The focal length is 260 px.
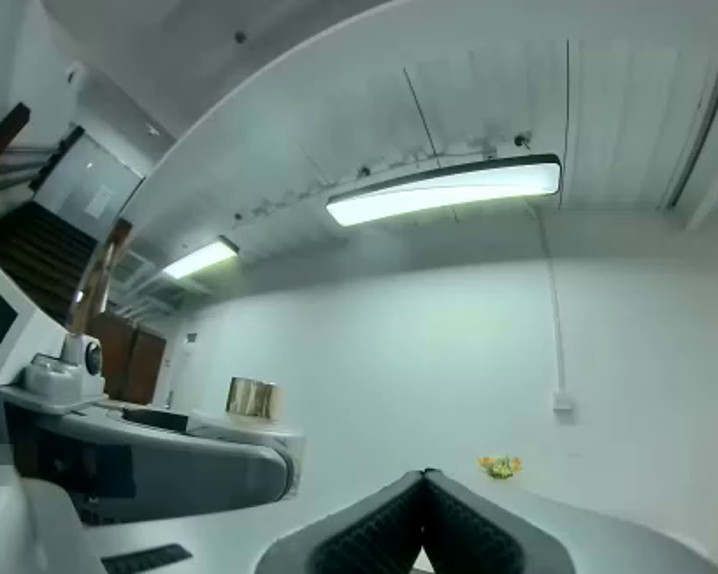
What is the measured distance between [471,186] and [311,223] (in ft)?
4.207

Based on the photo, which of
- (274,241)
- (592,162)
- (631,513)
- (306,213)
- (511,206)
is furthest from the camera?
(274,241)

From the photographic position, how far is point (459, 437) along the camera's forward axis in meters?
1.064

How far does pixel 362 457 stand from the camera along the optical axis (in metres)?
1.263

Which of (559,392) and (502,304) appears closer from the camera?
(559,392)

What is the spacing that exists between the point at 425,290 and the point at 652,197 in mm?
1613

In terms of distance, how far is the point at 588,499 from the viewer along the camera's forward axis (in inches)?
24.48

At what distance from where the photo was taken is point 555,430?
85.0cm

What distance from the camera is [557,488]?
722mm

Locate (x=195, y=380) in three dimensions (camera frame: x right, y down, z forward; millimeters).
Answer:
(-1622, 831, 2408)

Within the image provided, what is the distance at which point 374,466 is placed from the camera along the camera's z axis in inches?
47.55

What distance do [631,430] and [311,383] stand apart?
179.9 cm

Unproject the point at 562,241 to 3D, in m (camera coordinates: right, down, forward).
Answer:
(1.160, -0.315, 1.268)

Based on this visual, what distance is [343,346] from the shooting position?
1.673 m

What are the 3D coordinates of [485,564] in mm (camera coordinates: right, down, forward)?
(34, 86, 49)

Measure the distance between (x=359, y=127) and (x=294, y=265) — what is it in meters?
1.313

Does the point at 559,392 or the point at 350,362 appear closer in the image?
the point at 559,392

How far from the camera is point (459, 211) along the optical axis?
5.417 ft

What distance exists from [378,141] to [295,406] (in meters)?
1.639

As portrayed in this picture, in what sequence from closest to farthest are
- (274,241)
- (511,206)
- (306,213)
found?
(511,206)
(306,213)
(274,241)

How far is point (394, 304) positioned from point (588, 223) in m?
1.324

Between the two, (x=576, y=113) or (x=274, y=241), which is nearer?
(x=576, y=113)

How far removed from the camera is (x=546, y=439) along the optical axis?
0.853m
